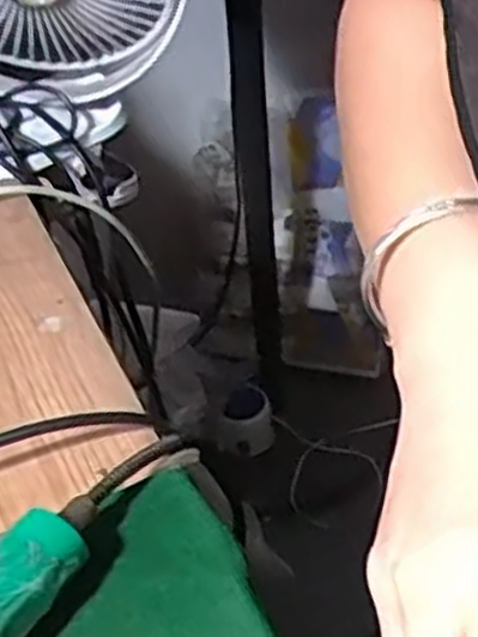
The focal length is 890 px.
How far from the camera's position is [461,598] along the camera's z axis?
191mm

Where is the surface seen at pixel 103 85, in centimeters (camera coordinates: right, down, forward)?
(-7.8, -13.5, 57.3)

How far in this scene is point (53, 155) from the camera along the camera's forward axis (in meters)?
0.539

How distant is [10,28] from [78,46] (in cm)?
3.8

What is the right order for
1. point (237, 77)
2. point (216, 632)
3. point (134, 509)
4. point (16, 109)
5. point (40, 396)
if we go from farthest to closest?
point (237, 77) → point (16, 109) → point (40, 396) → point (134, 509) → point (216, 632)

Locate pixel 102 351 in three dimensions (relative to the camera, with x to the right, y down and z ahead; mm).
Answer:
(-59, 16, 405)

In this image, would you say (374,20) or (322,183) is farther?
(322,183)

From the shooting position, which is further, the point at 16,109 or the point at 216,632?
the point at 16,109

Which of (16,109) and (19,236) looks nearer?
(19,236)

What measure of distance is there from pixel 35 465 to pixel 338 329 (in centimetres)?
119.1

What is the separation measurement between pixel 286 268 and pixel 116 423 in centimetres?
117.6

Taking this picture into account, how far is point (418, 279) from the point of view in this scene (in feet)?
0.836

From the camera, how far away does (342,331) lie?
1520 mm

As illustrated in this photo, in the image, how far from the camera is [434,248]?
0.254m

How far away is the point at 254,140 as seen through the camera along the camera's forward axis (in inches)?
48.42

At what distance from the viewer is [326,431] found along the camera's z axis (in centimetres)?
145.4

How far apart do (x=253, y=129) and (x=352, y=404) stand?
0.496 metres

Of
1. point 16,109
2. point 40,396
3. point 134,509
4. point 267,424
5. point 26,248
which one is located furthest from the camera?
point 267,424

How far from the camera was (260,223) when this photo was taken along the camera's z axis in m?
1.336

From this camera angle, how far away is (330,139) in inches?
56.56

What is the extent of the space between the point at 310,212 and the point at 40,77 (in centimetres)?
87.9

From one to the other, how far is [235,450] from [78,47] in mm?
866

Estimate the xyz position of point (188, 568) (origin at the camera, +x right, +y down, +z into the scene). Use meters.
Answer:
(-0.018, 0.087, 0.305)
